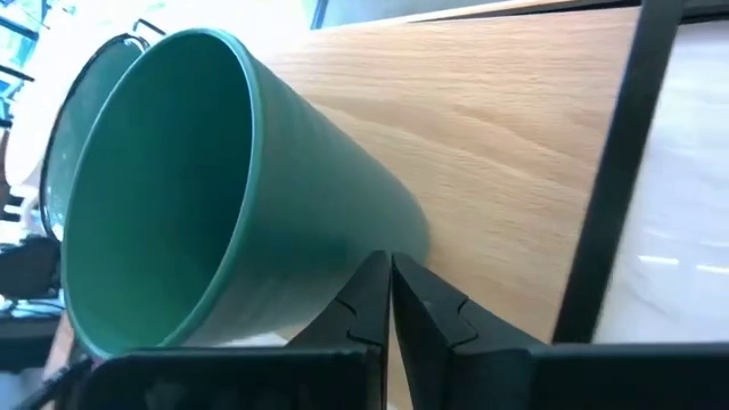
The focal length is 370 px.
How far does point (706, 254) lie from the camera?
241 mm

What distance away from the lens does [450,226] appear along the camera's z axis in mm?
178

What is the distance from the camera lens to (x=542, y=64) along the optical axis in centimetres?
17.0

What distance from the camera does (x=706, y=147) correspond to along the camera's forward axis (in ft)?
0.827

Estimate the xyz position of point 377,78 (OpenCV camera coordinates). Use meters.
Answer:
(0.009, -0.075, 0.220)

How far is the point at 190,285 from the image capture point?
0.434 ft

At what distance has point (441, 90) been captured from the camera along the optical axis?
0.195 metres

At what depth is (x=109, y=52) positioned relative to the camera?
0.199 metres

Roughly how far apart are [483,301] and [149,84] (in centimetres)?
15.1

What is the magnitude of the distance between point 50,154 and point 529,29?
0.268 meters

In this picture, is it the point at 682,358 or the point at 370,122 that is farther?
the point at 370,122

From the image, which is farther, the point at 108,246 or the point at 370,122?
the point at 370,122

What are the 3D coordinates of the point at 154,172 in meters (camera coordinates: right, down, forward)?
(-0.073, -0.011, 0.130)

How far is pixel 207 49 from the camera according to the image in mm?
105

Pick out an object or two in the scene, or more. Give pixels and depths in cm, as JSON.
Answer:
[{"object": "shelf board", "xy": [501, 126], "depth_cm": 17.5}, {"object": "thin black shelf leg", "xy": [615, 161], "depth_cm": 12.1}]

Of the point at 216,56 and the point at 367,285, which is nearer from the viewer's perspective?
the point at 367,285

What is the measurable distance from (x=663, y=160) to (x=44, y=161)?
40.2 centimetres

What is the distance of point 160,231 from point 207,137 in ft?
0.124
